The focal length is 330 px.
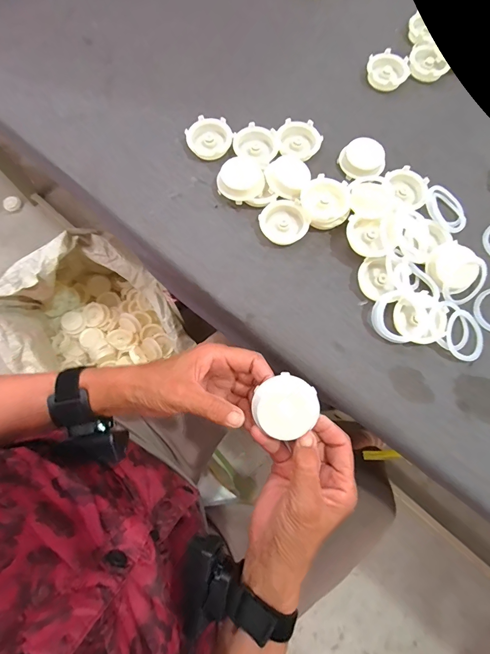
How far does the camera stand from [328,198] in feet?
1.295

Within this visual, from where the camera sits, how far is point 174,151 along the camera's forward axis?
0.443 meters

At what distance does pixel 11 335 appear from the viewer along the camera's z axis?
0.637m

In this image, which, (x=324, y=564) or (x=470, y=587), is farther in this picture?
(x=470, y=587)

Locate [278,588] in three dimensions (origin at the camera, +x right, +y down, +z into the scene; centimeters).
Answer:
(2.7, 21.0, 26.8)

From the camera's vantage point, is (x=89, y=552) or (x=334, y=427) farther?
(x=334, y=427)

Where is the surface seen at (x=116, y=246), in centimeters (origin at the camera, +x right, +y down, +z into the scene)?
(-26.9, -16.8, 69.8)

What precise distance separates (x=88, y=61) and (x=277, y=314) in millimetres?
482

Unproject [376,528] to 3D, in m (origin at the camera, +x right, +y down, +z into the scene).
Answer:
(0.199, 0.305, 0.503)

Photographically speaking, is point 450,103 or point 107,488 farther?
point 450,103

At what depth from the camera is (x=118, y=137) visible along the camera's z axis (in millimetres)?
450

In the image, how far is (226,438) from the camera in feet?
3.264

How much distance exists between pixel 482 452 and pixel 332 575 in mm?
288

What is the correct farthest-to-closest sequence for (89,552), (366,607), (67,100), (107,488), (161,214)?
(366,607), (67,100), (161,214), (107,488), (89,552)

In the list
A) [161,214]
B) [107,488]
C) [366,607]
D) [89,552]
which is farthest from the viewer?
[366,607]

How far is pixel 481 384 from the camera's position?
1.224 feet

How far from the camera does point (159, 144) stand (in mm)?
445

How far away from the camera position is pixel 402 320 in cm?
38.4

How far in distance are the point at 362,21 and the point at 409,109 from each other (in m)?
0.184

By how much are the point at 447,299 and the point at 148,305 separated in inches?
25.98

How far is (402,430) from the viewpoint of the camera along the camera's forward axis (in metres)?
0.364

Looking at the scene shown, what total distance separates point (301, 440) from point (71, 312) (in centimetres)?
71.8

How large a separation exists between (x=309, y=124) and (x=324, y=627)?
1.180m
